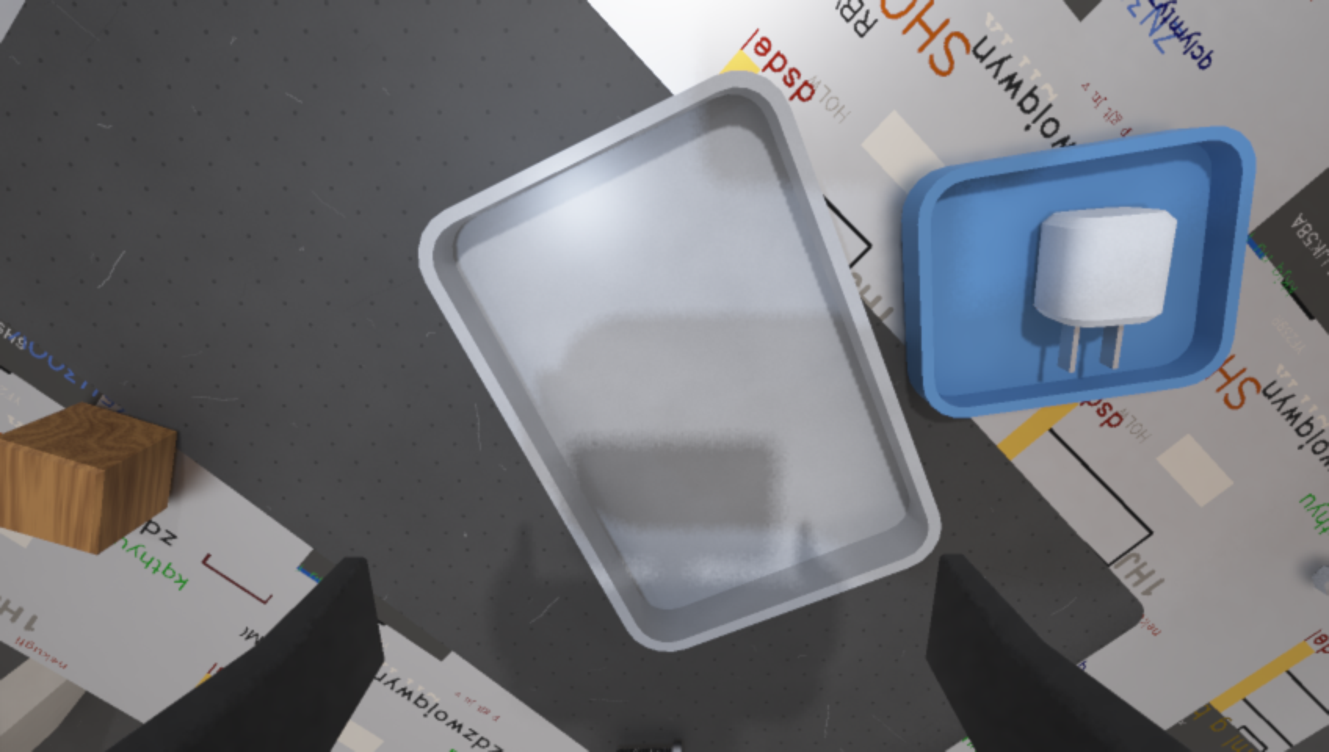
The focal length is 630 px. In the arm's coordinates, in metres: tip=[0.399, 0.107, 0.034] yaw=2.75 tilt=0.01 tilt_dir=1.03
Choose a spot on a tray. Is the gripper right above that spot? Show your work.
Tray: pixel (688, 364)
Where the gripper would land: (661, 385)
Offset right in the picture ~ 0.009 m
Offset up in the picture ~ 0.007 m
Picture right, in the arm's axes = (cos(yaw), sin(yaw)) = (cos(2.75), sin(2.75)) = (-0.924, 0.382)
Picture up, in the arm's axes = (-sin(yaw), cos(yaw)) = (-0.382, -0.924)
Move = offset right * picture right + offset up * picture up = 0.009 * (-0.924, 0.382) + 0.007 * (-0.382, -0.924) = (-0.011, -0.003) m
Target = tip + move = (0.399, 0.107) + (-0.011, -0.003) = (0.388, 0.104) m
Distance to move = sqrt((-0.011)**2 + (-0.003)**2) = 0.011 m
Lined up (within 0.02 m)? 0.011 < 0.02, so yes
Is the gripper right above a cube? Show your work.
Cube: pixel (83, 477)
Where the gripper would land: (661, 385)
Offset right in the picture ~ -0.173 m
Offset up in the picture ~ -0.018 m
Picture right, in the arm's axes = (cos(yaw), sin(yaw)) = (cos(2.75), sin(2.75)) = (-0.924, 0.382)
Picture up, in the arm's axes = (-sin(yaw), cos(yaw)) = (-0.382, -0.924)
Move = offset right * picture right + offset up * picture up = -0.173 * (-0.924, 0.382) + (-0.018) * (-0.382, -0.924) = (0.167, -0.049) m
Target = tip + move = (0.399, 0.107) + (0.167, -0.049) = (0.566, 0.058) m
Distance to move = sqrt(0.167**2 + (-0.049)**2) = 0.174 m
Lined up (within 0.02 m)? 0.174 >= 0.02, so no
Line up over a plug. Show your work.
Plug: pixel (1102, 273)
Where the gripper would land: (661, 385)
Offset right in the picture ~ 0.120 m
Offset up in the picture ~ 0.041 m
Picture right, in the arm's axes = (cos(yaw), sin(yaw)) = (cos(2.75), sin(2.75)) = (-0.924, 0.382)
Picture up, in the arm's axes = (-sin(yaw), cos(yaw)) = (-0.382, -0.924)
Move = offset right * picture right + offset up * picture up = 0.120 * (-0.924, 0.382) + 0.041 * (-0.382, -0.924) = (-0.127, 0.008) m
Target = tip + move = (0.399, 0.107) + (-0.127, 0.008) = (0.272, 0.115) m
Distance to move = sqrt((-0.127)**2 + 0.008**2) = 0.127 m
Already lined up (within 0.02 m)? 0.127 >= 0.02, so no
